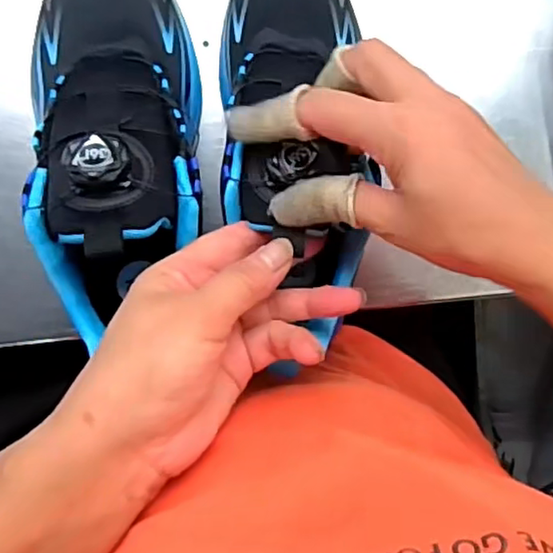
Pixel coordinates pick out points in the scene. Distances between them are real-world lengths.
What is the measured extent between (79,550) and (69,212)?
0.457ft

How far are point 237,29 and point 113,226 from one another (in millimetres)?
152

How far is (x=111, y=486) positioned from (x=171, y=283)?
0.08 meters

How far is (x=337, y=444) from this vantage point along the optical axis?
0.25 meters

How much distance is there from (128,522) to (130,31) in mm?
252

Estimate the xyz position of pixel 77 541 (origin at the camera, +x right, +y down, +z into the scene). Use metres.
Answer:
(-0.070, 0.096, 0.239)

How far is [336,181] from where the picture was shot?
10.54 inches

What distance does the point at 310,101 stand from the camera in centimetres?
25.8

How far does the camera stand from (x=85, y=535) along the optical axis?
0.24 metres

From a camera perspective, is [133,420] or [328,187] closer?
[133,420]

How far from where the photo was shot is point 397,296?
17.05 inches

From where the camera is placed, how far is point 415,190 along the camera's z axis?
23.6cm

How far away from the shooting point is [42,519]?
230mm

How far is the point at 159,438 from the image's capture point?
0.24 m

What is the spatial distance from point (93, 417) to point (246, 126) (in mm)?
137

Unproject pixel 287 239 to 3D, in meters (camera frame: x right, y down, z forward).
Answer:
(0.007, -0.018, 0.284)

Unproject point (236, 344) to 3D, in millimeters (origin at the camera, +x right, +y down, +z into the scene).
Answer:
(-16, 30, 282)

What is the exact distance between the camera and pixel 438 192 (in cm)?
23.0

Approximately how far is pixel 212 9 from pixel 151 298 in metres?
0.24
